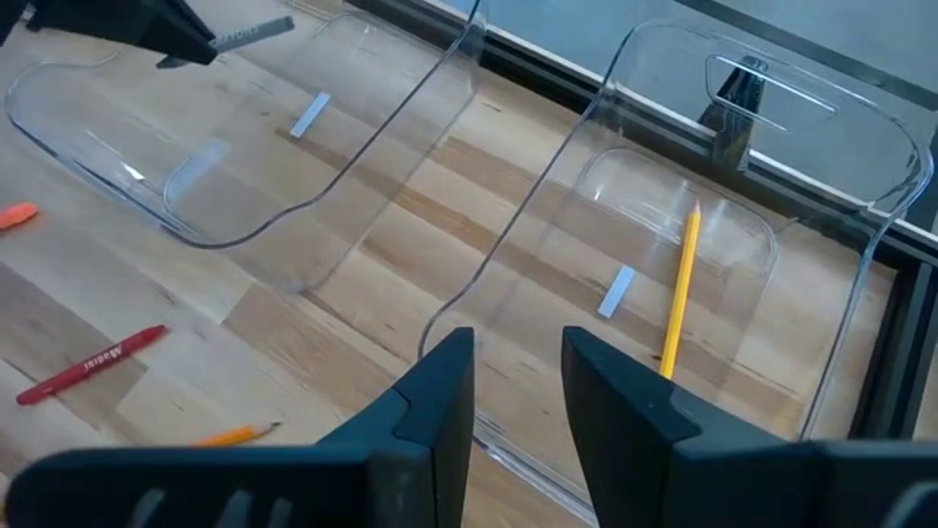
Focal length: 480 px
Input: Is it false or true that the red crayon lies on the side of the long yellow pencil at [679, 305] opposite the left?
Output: false
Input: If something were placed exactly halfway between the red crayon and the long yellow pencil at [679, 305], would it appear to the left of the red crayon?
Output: no
